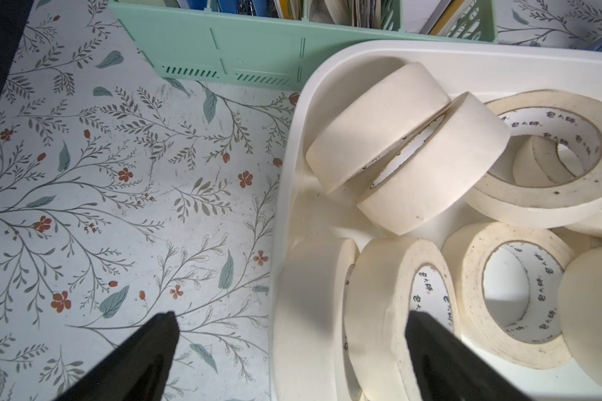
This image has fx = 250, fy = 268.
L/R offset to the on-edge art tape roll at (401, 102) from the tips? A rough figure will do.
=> 7 cm to the right, approximately.
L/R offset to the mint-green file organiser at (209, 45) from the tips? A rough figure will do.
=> 7 cm to the left, approximately.
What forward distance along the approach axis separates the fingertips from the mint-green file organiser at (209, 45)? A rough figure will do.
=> Roughly 20 cm.
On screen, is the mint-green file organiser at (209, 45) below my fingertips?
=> No.
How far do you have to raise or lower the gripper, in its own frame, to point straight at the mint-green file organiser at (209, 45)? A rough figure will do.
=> Shift 9 cm up.
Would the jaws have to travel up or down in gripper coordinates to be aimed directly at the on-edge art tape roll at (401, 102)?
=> You'd move up.
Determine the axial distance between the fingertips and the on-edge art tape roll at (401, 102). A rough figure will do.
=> About 10 cm along the axis.
